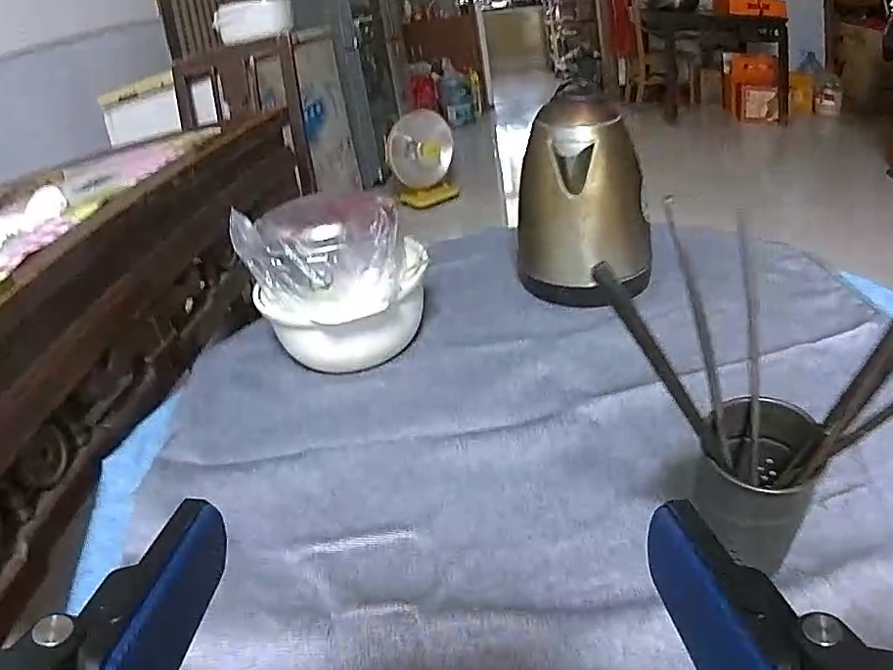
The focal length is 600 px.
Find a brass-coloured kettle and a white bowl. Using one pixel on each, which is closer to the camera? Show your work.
Brass-coloured kettle: at (582, 213), depth ≈ 59.0 cm
White bowl: at (240, 20), depth ≈ 204.0 cm
Compare the depths: 59.0 < 204.0
Answer: brass-coloured kettle
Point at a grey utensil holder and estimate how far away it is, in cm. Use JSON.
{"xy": [756, 522], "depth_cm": 28.9}
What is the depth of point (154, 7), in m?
2.04
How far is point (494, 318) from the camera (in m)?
0.65
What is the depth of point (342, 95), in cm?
259.5
